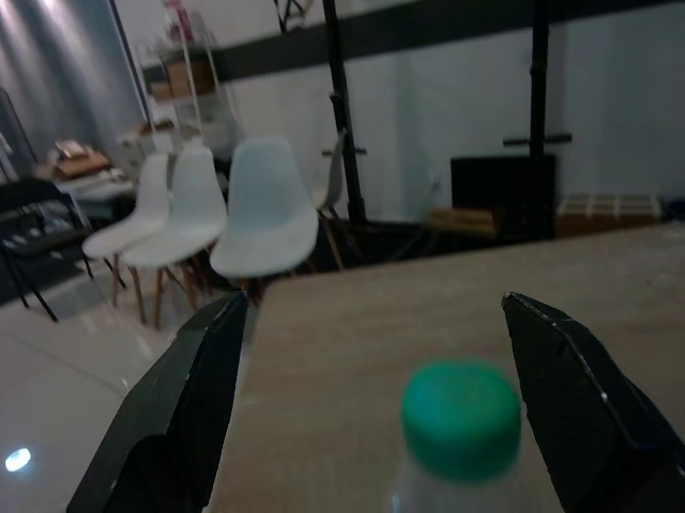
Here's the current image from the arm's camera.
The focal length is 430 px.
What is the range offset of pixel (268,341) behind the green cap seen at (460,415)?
17.0 inches
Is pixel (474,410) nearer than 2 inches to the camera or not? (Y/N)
N
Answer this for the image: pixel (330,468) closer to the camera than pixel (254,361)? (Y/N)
Y
